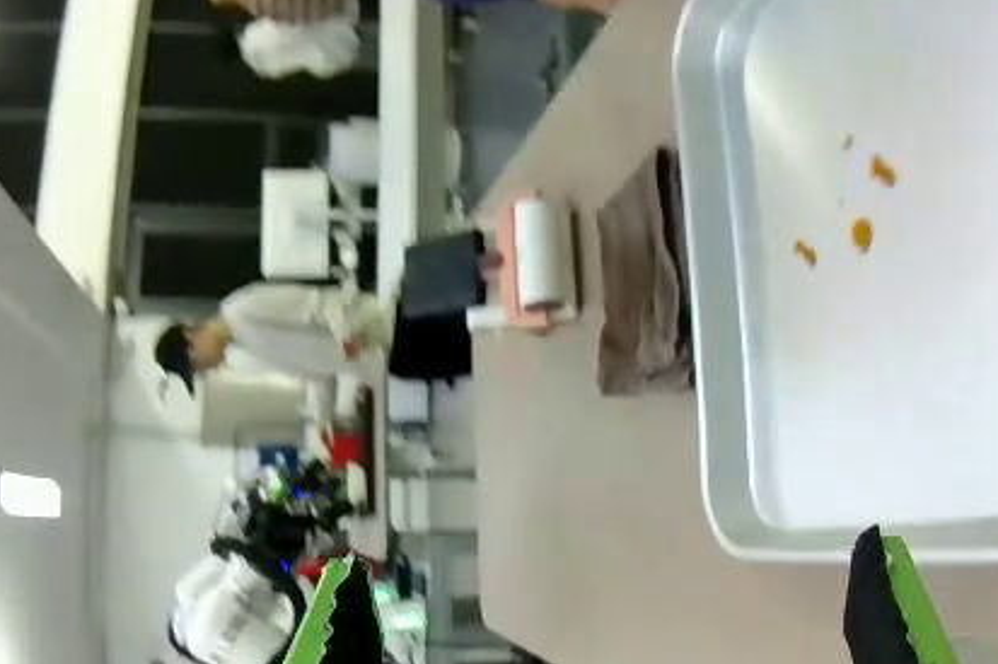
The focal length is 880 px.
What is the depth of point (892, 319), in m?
0.38
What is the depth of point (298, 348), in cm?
279.6
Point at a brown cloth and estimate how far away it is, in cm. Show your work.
Location: (646, 334)
Edge pixels: (645, 162), (645, 392)
Size in pixels = 392 - 162 = 230 px
True size ≈ 17.4 cm
Depth = focal length × true size / size in pixels = 880 × 17.4 / 230 = 66.6 cm
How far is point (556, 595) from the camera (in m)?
0.87
